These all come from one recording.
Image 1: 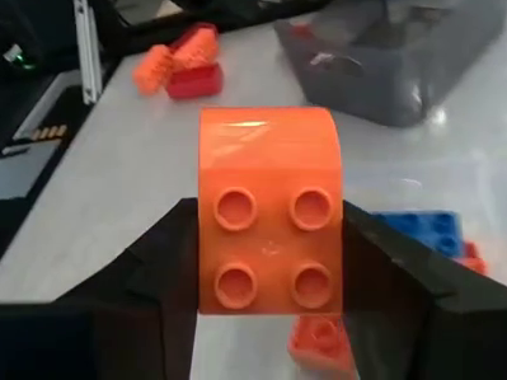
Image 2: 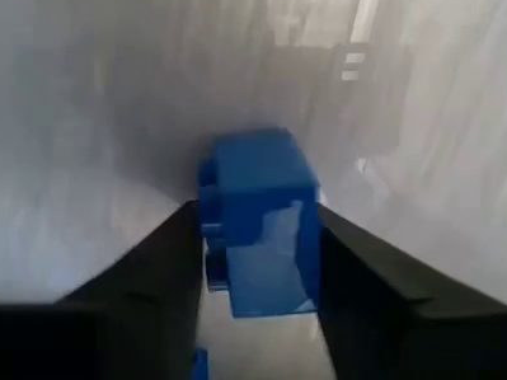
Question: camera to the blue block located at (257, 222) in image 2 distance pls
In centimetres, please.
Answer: Estimated at 8 cm.

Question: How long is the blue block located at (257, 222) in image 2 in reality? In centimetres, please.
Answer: Roughly 4 cm at its longest.

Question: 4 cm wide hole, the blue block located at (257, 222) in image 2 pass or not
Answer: yes

